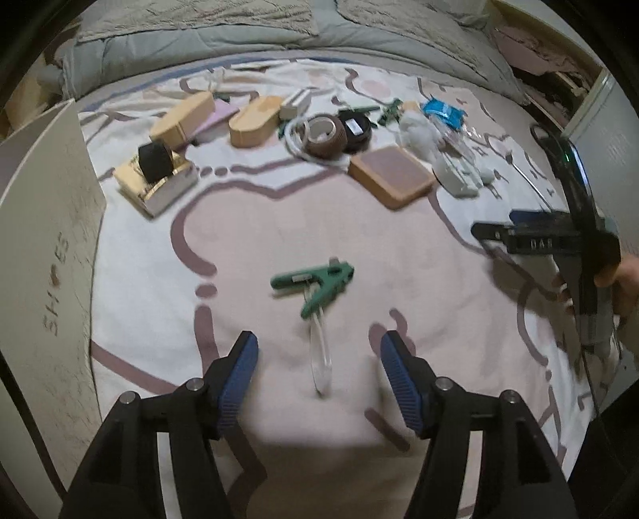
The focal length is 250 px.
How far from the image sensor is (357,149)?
0.741 ft

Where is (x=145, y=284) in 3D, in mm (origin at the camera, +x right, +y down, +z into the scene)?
(-117, 7, 138)

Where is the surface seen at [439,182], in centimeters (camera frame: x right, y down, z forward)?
(13.3, -10.0, 23.0)

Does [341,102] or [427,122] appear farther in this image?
[341,102]

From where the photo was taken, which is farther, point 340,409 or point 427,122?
point 427,122

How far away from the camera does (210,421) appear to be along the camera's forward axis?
0.212 ft

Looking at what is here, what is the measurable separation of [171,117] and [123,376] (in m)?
0.238

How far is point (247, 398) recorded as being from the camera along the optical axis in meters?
0.118

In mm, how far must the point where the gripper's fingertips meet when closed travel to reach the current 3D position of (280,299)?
34

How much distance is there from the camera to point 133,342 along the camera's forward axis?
11.9 centimetres

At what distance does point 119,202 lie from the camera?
0.163m

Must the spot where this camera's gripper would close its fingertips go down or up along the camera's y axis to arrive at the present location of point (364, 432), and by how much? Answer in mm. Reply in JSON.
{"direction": "down", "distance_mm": 54}

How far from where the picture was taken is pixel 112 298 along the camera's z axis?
0.129 metres

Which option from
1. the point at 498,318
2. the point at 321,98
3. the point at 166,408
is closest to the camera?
the point at 166,408

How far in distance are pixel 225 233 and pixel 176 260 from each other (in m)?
0.040

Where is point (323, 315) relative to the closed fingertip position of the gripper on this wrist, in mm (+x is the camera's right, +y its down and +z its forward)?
(4, -10, 15)

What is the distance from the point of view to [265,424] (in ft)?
0.368

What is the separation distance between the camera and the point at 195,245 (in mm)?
156

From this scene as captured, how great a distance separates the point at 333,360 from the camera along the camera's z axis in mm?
134

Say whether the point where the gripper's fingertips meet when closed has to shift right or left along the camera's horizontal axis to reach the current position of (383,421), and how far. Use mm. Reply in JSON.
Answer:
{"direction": "right", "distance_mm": 38}

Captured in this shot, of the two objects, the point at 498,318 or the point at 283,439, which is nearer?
the point at 283,439

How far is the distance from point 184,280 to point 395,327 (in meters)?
0.139

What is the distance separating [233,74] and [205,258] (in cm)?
30.6

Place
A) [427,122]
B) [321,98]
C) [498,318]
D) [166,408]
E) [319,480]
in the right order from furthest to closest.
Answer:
[321,98], [427,122], [498,318], [319,480], [166,408]

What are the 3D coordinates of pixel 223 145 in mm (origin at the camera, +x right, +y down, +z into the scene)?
(-94, -129, 209)

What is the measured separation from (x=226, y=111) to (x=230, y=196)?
12.5 centimetres

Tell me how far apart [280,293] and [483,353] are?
15.2 cm
